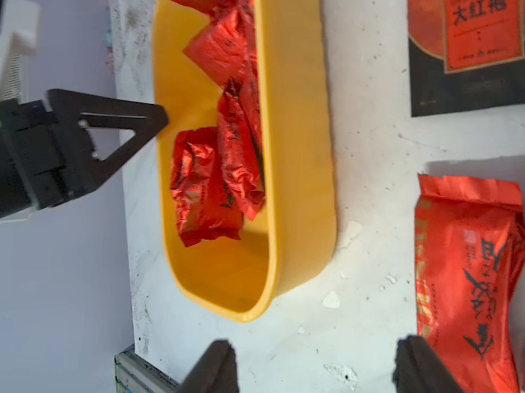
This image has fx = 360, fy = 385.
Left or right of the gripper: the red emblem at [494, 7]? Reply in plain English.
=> Aligning the TCP with the red emblem at [494, 7] requires a shift to the right.
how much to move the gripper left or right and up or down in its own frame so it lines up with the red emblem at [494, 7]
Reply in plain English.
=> To center the red emblem at [494, 7] on the tool axis, the gripper moves 8.3 cm to the right and 7.0 cm up.
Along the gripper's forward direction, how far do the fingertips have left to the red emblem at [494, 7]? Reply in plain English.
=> Measured along the approach axis, the fingertips are short of the red emblem at [494, 7] by 11.6 cm.
